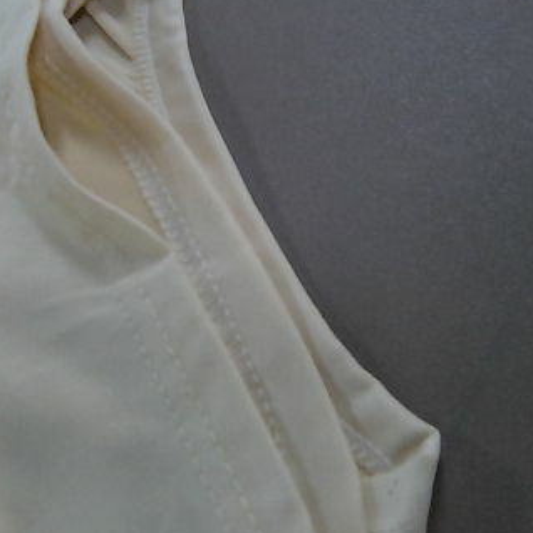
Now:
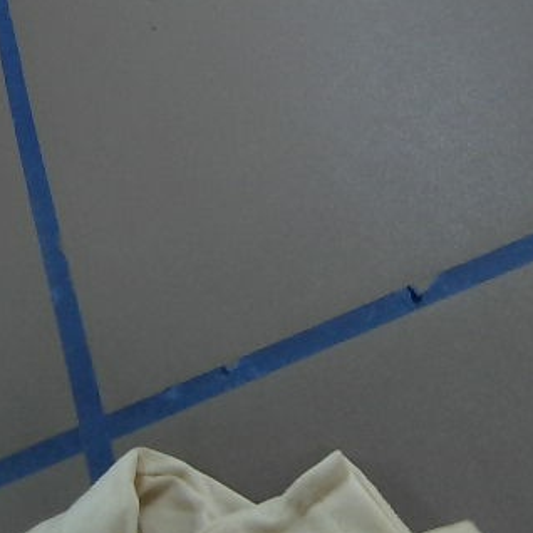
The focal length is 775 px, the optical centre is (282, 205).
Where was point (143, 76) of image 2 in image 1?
out of view
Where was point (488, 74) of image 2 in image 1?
out of view
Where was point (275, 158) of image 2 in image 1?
out of view
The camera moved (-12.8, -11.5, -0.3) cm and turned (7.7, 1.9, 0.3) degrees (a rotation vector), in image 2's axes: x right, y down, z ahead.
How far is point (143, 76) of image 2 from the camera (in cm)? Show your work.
Same point in image 1: out of view, so can't triangulate
Depth ≈ 37.1 cm
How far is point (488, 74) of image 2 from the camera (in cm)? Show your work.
Same point in image 1: out of view, so can't triangulate
Depth ≈ 33.0 cm
